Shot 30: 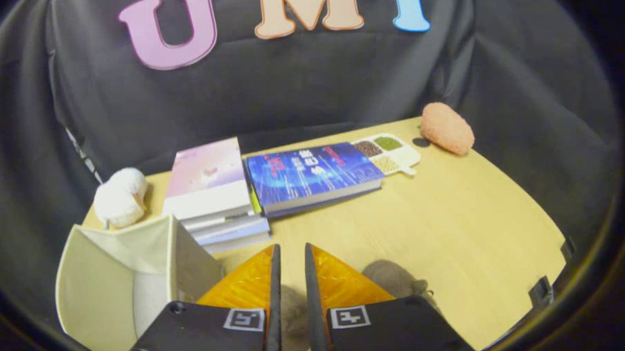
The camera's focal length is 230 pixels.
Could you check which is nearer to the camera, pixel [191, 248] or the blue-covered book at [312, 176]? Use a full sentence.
Of pixel [191, 248] and the blue-covered book at [312, 176], nearest the camera position is pixel [191, 248].
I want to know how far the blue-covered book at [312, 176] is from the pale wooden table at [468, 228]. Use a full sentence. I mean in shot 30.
Between the blue-covered book at [312, 176] and the pale wooden table at [468, 228], the distance is 348 mm.
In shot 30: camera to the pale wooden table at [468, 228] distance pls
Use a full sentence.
From the look of it, the pale wooden table at [468, 228] is 368 mm from the camera.
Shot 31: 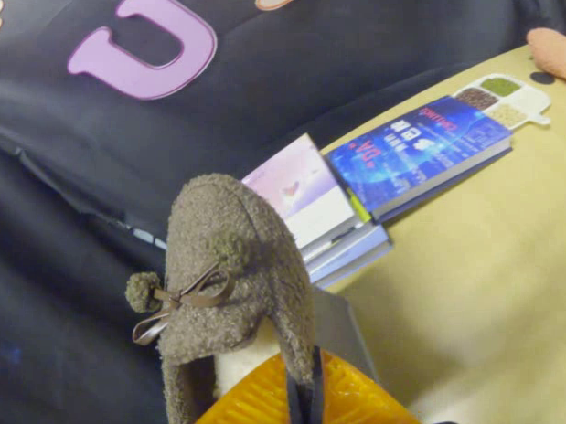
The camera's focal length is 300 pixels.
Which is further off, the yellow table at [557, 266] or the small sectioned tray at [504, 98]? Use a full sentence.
From the camera's viewpoint, the farther of the yellow table at [557, 266] and the small sectioned tray at [504, 98] is the small sectioned tray.
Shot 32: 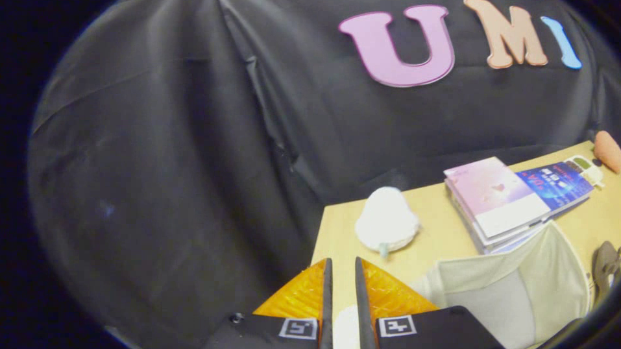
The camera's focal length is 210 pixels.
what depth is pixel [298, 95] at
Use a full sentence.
Pixel [298, 95] lies at roughly 632 mm from the camera.
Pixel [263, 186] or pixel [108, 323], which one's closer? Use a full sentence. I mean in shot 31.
Weighing pixel [108, 323] against pixel [263, 186] for camera distance, the nearer is pixel [263, 186].
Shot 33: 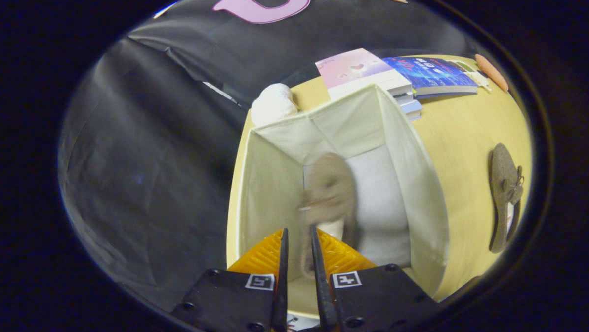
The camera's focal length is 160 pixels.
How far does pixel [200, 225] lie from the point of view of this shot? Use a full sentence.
Seen from the camera, pixel [200, 225] lies at a depth of 490 mm.
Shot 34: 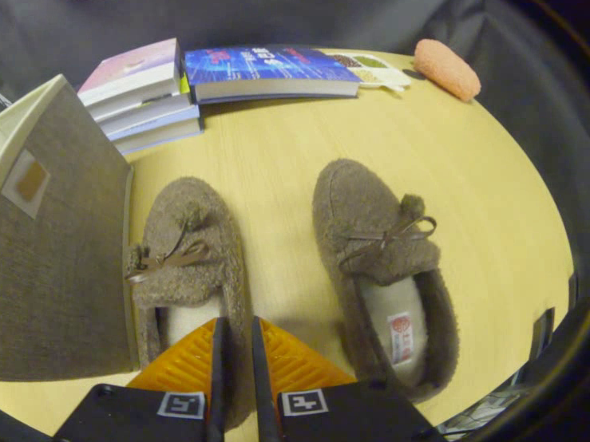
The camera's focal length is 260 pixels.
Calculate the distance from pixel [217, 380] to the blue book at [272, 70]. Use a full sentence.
The distance separating pixel [217, 380] and the blue book at [272, 70] is roughly 405 mm.
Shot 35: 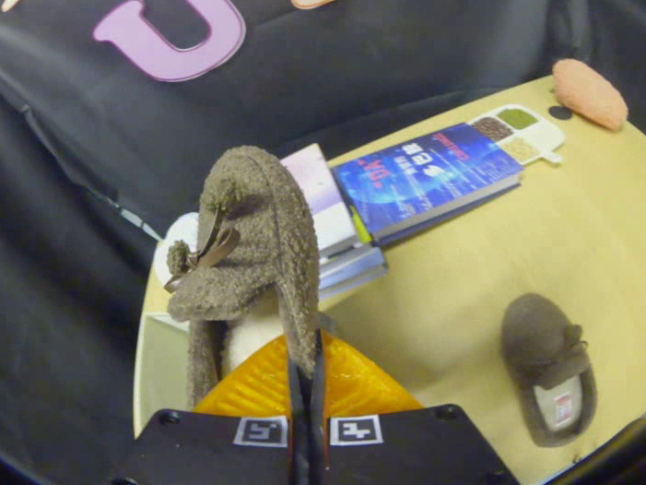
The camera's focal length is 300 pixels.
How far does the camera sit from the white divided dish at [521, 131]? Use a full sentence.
The distance between the camera and the white divided dish at [521, 131] comes out to 446 mm.
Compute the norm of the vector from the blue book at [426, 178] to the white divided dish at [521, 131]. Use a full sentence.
Going straight from the blue book at [426, 178] to the white divided dish at [521, 131] covers 262 mm.
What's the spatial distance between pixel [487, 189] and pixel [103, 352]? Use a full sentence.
The segment joining pixel [487, 189] and pixel [103, 352] has a length of 884 mm.
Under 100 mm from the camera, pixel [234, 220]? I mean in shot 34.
nope
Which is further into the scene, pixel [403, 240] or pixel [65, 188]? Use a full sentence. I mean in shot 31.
Of pixel [403, 240] and pixel [65, 188], the camera is farther from pixel [65, 188].
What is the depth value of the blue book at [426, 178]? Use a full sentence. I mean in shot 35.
Looking through the camera, the blue book at [426, 178] is about 414 mm away.
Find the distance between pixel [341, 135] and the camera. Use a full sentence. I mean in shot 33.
The camera sees pixel [341, 135] at a depth of 235 mm.
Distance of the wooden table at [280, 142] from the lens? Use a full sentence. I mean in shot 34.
In camera coordinates, the wooden table at [280, 142] has a depth of 318 mm.
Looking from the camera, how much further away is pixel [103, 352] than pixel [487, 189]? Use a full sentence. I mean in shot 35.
Behind pixel [487, 189], at a greater camera distance, sits pixel [103, 352], by 170 mm.
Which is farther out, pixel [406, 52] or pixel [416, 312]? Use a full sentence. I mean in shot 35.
Between pixel [406, 52] and pixel [416, 312], the more distant from the lens is pixel [406, 52].
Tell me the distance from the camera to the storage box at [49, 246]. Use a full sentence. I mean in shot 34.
The z-distance from the camera to the storage box at [49, 246] is 106 mm.
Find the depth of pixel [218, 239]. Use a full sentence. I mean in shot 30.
The depth of pixel [218, 239] is 354 mm.
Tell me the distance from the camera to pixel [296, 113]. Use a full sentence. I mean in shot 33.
Pixel [296, 113] sits 430 mm from the camera.
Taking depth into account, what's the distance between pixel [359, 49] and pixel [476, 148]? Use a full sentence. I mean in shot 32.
The direct distance between pixel [359, 49] and pixel [476, 148] works out to 566 mm.
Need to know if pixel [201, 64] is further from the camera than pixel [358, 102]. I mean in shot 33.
yep
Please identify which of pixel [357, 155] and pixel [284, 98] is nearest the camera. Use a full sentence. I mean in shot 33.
Of pixel [357, 155] and pixel [284, 98], the lower depth value goes to pixel [357, 155].
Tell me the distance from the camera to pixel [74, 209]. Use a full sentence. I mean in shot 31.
Pixel [74, 209] sits 720 mm from the camera.
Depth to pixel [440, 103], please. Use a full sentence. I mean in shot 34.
The distance between the camera and pixel [440, 103] comes out to 418 mm.
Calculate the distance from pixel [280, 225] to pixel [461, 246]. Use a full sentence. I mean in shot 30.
A straight line from pixel [280, 225] to pixel [461, 246] would be 352 mm long.
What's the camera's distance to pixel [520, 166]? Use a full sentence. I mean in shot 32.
Seen from the camera, pixel [520, 166] lies at a depth of 402 mm.
